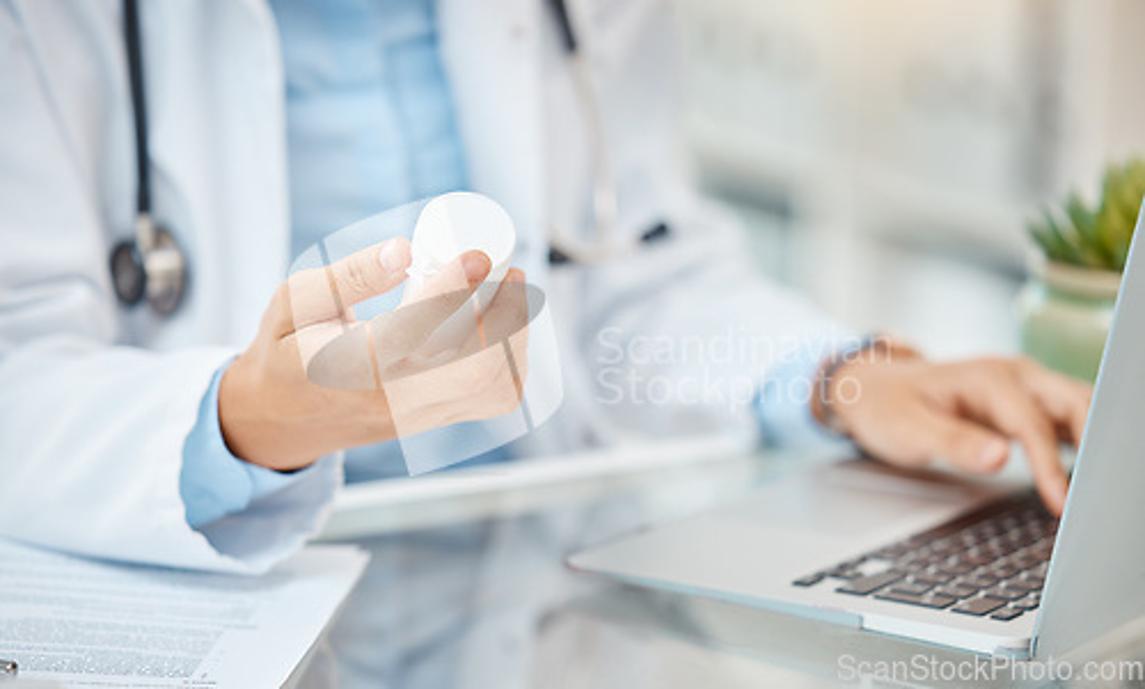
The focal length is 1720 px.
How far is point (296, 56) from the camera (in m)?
0.93
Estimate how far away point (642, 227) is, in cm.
117.1
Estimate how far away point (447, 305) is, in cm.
64.7
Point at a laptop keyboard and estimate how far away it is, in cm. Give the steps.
Location: (960, 564)
Endpoints: (795, 584), (1052, 548)
Span in pixels = sqrt((1052 - 795)**2 + (584 - 548)**2) = 260 px
True span ~ 11.5 cm
Depth = focal length * true span / span in pixels = 1720 * 11.5 / 260 = 76.1 cm
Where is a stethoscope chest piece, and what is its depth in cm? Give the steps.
Location: (149, 268)
Endpoints: (138, 220), (163, 314)
Span in pixels = sqrt((163 - 138)**2 + (314 - 220)**2) = 97 px
True span ~ 5.0 cm
Depth = focal length * true span / span in pixels = 1720 * 5.0 / 97 = 88.7 cm
